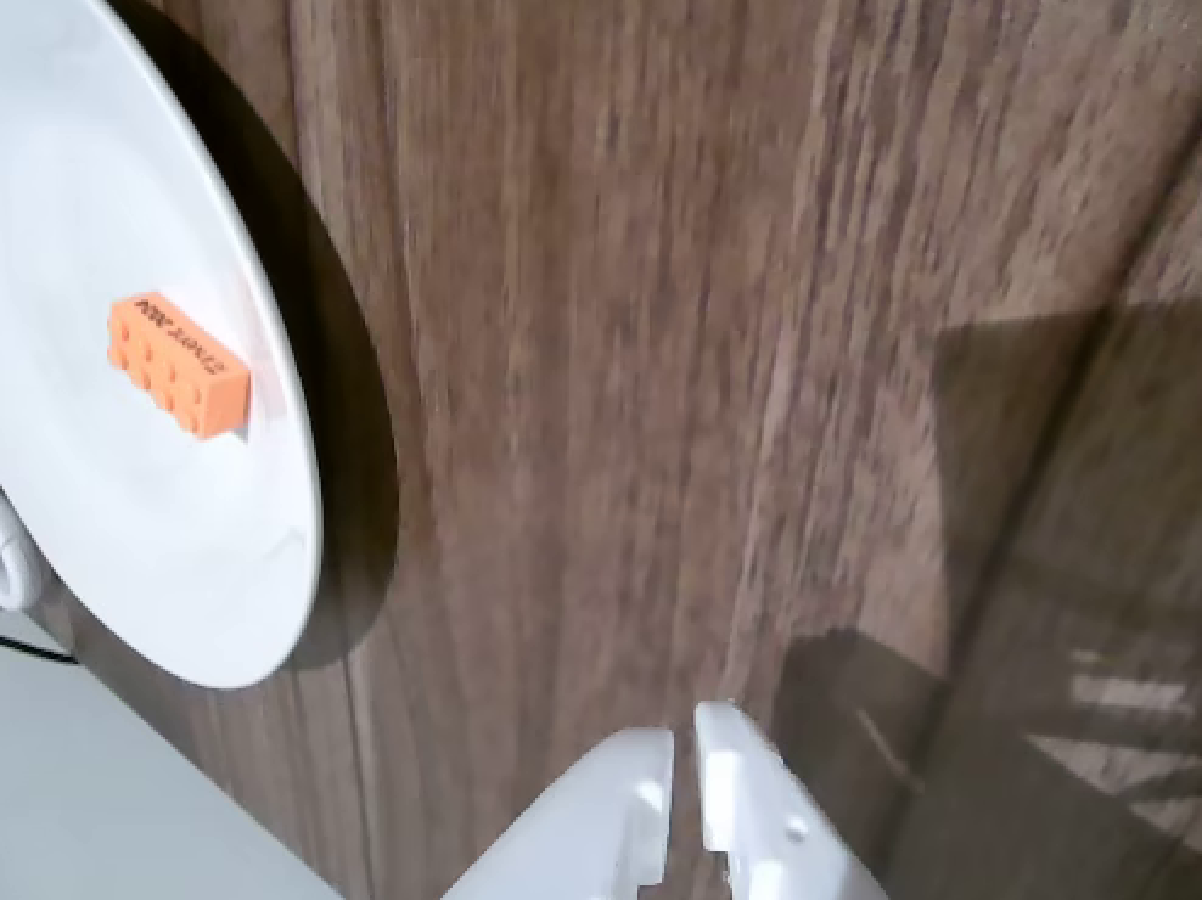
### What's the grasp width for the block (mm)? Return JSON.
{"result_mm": 20}

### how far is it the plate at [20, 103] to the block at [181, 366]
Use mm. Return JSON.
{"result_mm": 86}

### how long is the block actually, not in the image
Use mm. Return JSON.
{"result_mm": 42}

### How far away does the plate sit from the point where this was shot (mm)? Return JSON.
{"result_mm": 213}

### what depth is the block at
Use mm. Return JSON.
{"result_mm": 193}

